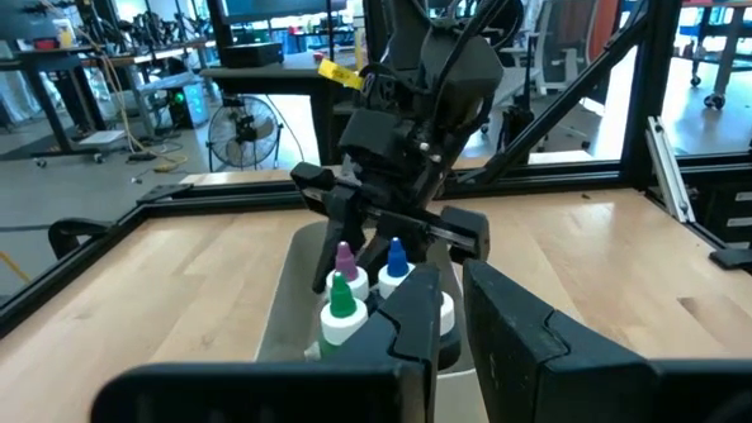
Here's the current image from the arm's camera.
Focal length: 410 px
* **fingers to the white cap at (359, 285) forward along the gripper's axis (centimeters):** 12.4
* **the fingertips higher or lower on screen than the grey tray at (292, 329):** higher
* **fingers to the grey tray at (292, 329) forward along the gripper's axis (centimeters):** 15.5
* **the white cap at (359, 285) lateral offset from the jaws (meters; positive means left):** 0.041
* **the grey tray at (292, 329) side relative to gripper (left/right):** left
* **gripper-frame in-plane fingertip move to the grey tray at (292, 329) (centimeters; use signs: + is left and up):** 9.7, -13.9
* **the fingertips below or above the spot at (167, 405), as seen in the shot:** above
